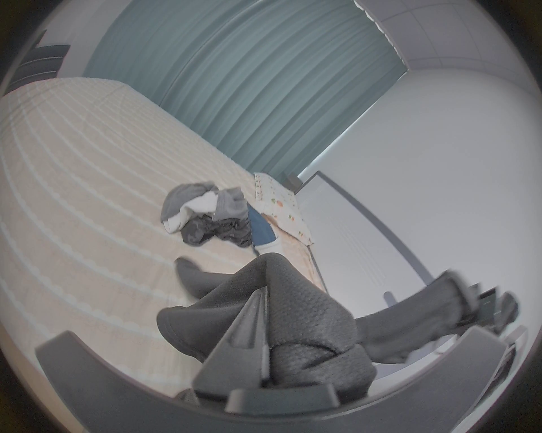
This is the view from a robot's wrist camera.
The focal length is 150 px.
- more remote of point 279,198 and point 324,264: point 279,198
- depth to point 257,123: 52.7 inches
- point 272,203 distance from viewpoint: 33.1 inches
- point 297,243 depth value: 35.4 inches
